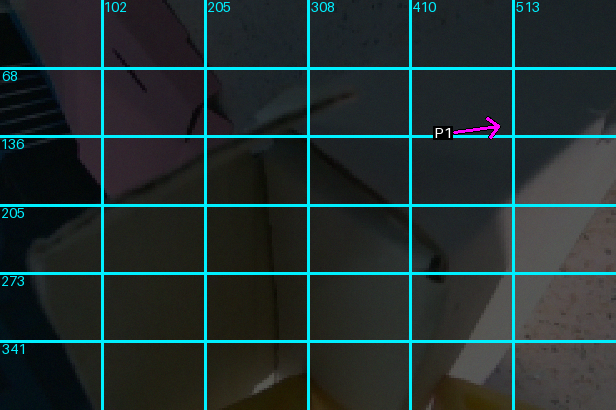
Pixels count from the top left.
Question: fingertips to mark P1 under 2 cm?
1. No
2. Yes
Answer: 1. No

